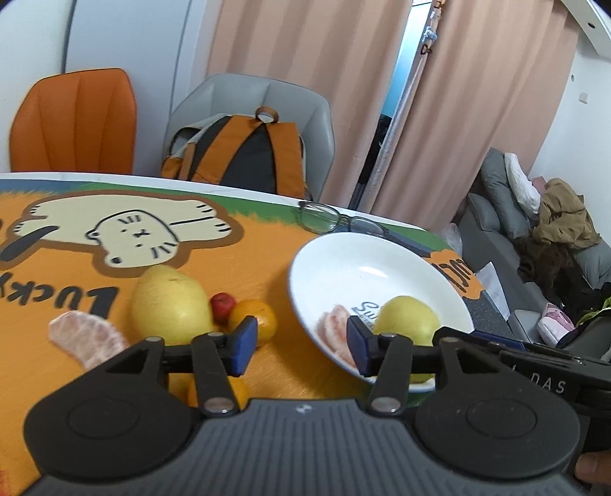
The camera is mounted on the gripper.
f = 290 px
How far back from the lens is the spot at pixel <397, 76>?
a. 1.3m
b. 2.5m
a
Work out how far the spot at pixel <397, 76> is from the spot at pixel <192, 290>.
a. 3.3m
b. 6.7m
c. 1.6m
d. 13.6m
c
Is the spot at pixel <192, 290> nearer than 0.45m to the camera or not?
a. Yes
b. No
a
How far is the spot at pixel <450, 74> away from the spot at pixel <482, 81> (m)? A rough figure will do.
0.3m.
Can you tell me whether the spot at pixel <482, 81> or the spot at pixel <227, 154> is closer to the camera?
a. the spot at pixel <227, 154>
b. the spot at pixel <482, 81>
a
